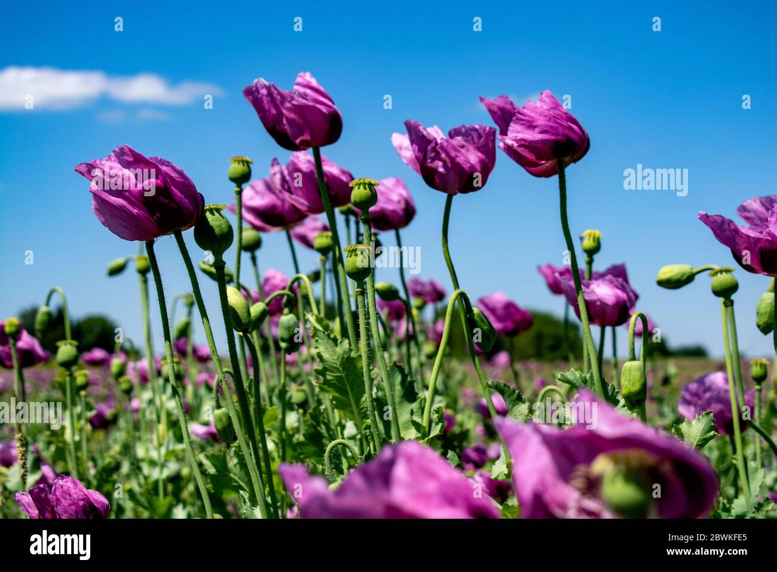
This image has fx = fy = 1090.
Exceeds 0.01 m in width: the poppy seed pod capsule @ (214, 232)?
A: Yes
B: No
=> A
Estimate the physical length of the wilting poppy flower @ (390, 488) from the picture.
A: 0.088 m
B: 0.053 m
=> A
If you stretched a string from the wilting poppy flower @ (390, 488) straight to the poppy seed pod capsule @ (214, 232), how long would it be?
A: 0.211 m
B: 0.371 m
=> B
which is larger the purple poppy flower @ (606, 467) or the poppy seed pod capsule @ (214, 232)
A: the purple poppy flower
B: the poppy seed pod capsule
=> A
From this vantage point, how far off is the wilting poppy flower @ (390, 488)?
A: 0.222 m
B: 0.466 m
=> B
